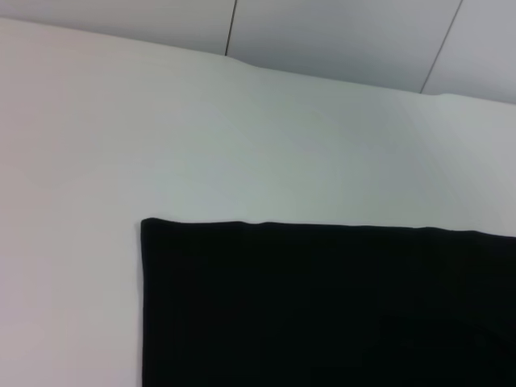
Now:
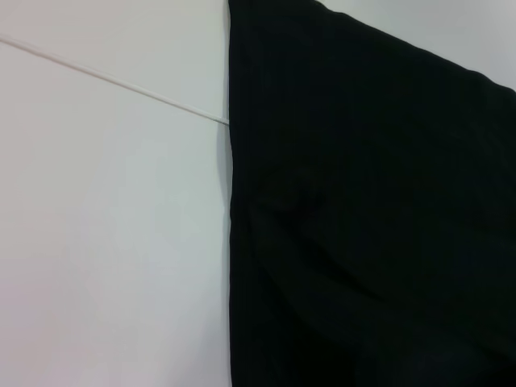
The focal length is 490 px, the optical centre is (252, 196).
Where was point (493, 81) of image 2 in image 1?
[450, 230]
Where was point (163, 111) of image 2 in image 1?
out of view
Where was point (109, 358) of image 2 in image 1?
out of view
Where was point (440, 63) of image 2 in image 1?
[382, 233]
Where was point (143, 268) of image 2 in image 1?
out of view
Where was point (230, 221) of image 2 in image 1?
out of view
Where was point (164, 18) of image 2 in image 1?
[69, 301]
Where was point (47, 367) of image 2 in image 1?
out of view
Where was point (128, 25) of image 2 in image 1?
[28, 324]
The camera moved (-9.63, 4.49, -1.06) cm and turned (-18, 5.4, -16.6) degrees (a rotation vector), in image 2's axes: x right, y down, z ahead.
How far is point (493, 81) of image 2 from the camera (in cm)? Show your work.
Match in image 1: (450, 230)
Lens distortion: small
Without the rotation = (450, 230) rotated by (18, -5.4, 16.6) degrees = (405, 126)
Parallax in x = 405 - 493 = -88 px
Pixels from centre = 405 - 252 = 153 px
Depth = (focal length * move right - pixels from centre * move ahead) / parallax = (490 * (-9.63) - 153 * (-1.06)) / (-88) = (-4718.7 - (-162.18)) / (-88) = -4556.52 / (-88) = 51.8 cm
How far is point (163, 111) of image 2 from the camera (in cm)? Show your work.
Match in image 1: out of view, so can't triangulate
Depth by eye ~ 29.3 cm
